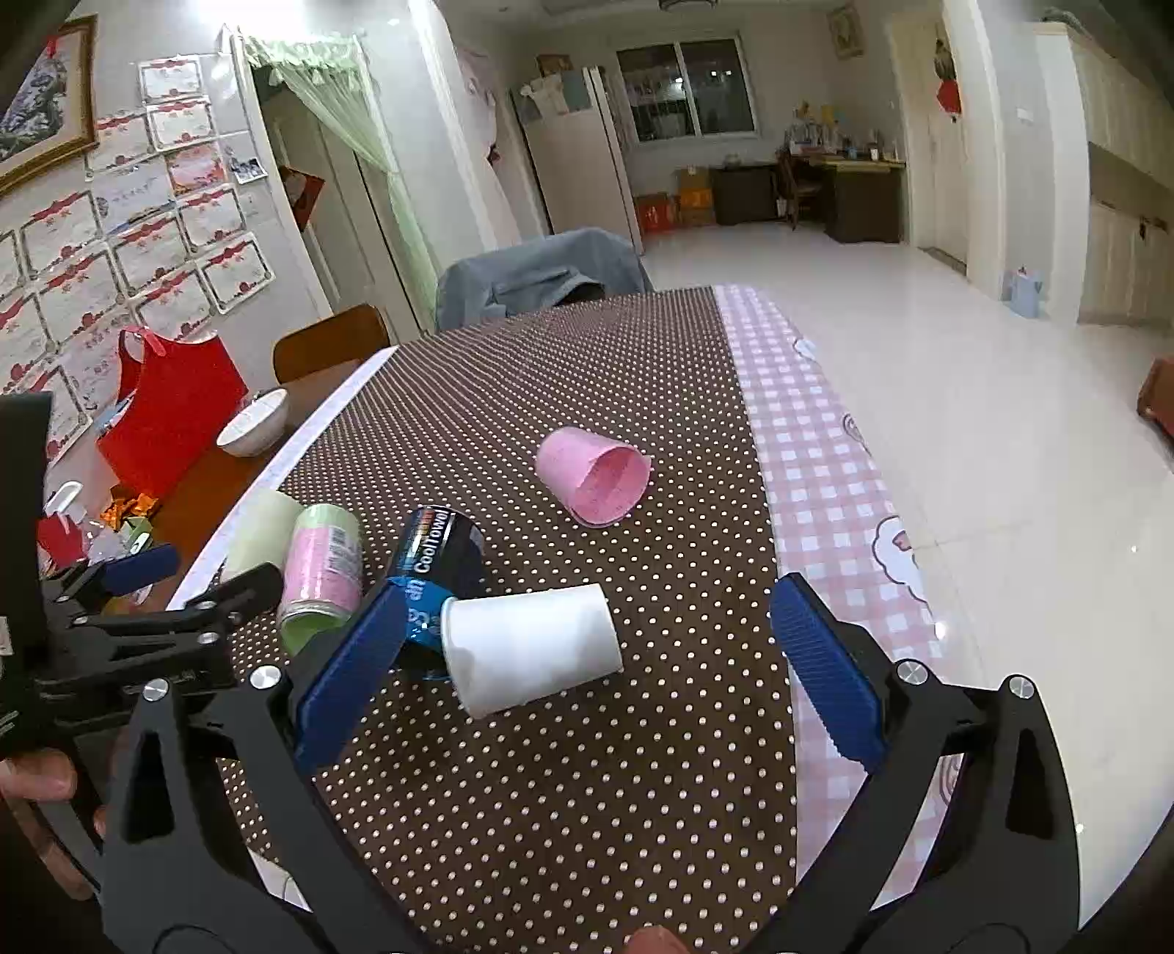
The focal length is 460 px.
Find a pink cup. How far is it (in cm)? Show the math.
Pixel: (594, 478)
Opposite edges: (534, 460), (641, 495)
Apparent size = √((641 − 534)² + (495 − 460)²) = 113 px
Physical size ≈ 8.7 cm
Distance from the camera = focal length × physical size / apparent size = 460 × 8.7 / 113 = 35.4 cm
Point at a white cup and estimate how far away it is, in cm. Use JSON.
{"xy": [529, 646], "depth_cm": 21.4}
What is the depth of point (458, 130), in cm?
183.1
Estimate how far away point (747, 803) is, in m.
0.162
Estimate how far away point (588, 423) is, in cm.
45.6
